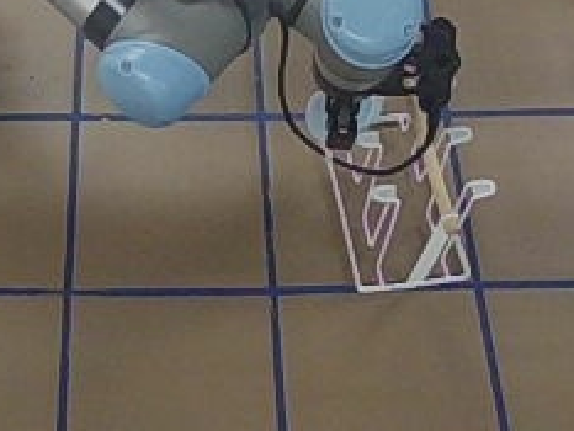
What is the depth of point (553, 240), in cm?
108.7
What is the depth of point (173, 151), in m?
1.15
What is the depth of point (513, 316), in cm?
103.9
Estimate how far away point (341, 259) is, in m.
1.08
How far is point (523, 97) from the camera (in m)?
1.19
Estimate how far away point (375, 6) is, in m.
0.68
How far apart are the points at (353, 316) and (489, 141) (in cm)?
30.3
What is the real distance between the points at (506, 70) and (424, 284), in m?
0.34
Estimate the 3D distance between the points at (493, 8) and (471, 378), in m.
0.53
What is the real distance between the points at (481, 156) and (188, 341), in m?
0.44
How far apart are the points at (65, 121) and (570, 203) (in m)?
0.64
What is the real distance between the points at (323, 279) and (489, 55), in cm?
40.7
